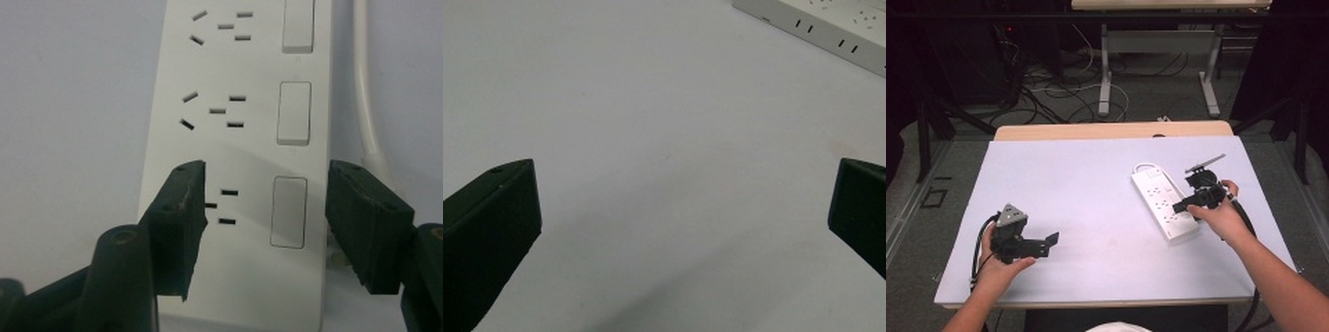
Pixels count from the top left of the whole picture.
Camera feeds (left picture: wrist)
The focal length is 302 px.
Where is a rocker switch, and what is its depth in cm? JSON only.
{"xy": [288, 210], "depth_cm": 12.8}
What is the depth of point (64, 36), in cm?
19.6
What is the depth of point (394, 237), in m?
0.071
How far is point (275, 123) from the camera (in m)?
0.135
